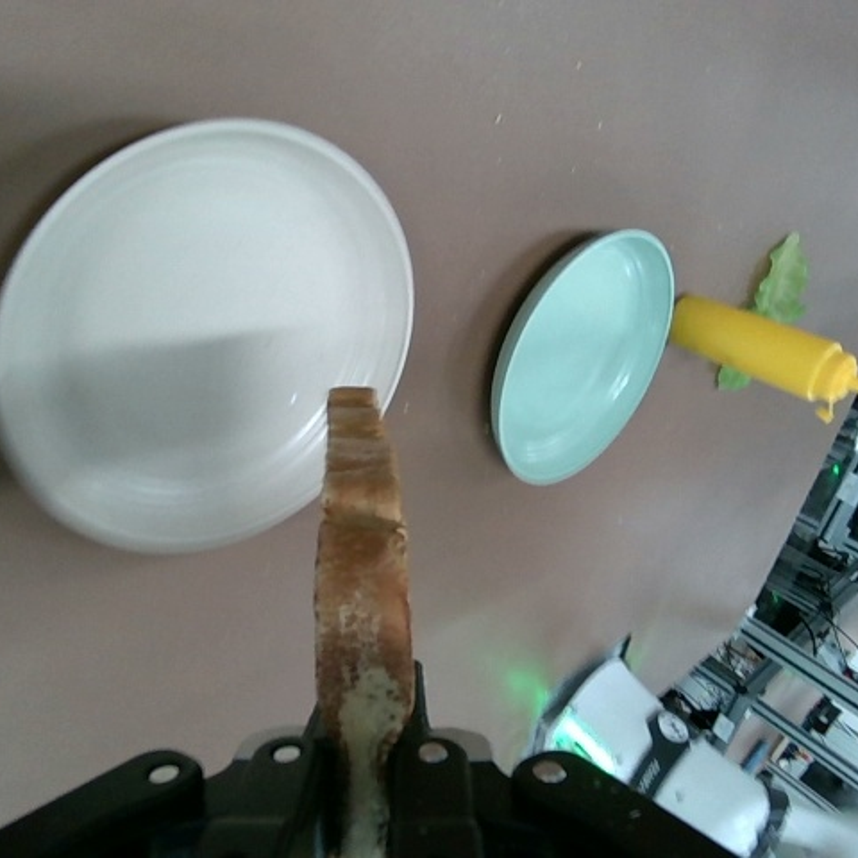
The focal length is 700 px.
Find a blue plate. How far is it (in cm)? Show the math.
Position in the image: (585, 340)
Endpoints: (525, 479), (635, 231)
Size in pixels = √((635 − 525)² + (479 − 231)²) = 271 px
True size ≈ 19.7 cm
Depth = focal length × true size / size in pixels = 700 × 19.7 / 271 = 50.9 cm
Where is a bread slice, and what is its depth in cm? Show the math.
Position in the image: (367, 680)
Endpoints: (317, 623), (408, 621)
Size in pixels = √((408 − 317)² + (623 − 621)²) = 91 px
True size ≈ 1.6 cm
Depth = focal length × true size / size in pixels = 700 × 1.6 / 91 = 12.3 cm
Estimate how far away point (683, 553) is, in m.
0.988
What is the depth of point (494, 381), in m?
0.474
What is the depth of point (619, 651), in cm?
98.4
